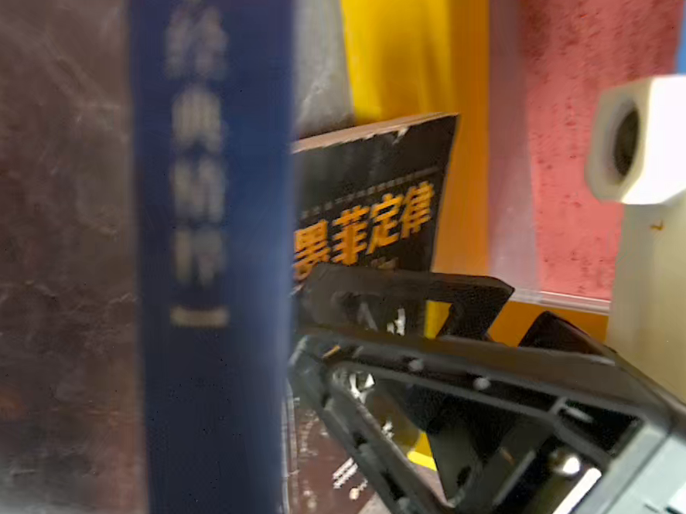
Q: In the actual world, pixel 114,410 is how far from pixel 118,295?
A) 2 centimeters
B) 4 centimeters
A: B
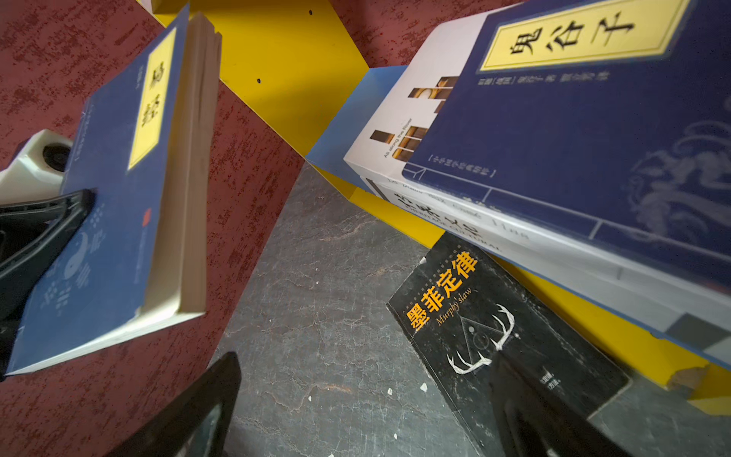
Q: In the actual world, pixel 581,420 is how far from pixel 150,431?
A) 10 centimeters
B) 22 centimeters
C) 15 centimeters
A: A
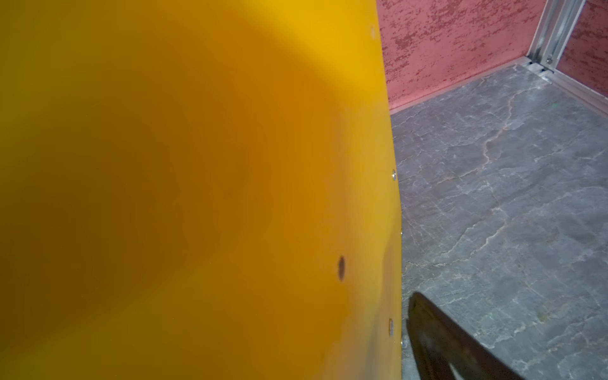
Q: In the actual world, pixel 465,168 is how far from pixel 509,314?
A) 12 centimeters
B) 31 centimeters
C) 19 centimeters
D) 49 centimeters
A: C
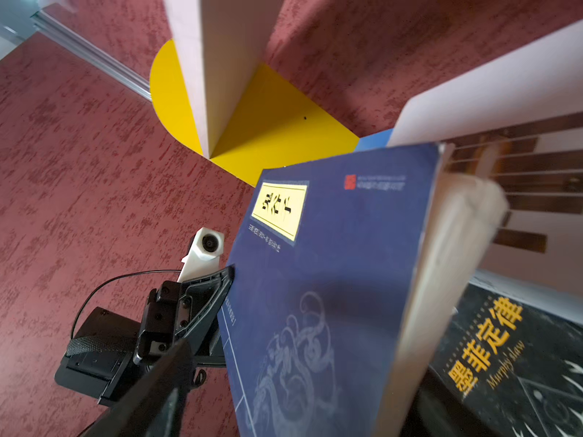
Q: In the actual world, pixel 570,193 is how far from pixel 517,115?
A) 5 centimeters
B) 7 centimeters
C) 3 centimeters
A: B
